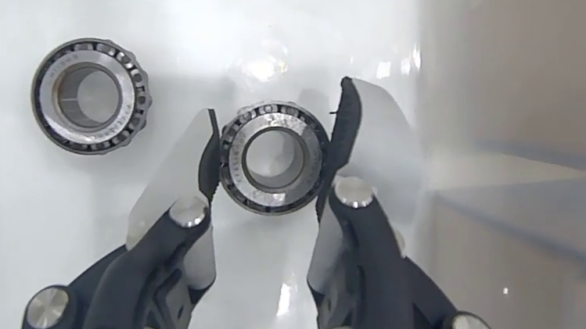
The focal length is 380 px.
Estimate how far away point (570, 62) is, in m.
0.083
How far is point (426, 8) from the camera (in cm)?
13.7
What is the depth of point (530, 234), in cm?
9.5
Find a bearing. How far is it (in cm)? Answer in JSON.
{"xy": [236, 162], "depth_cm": 11.4}
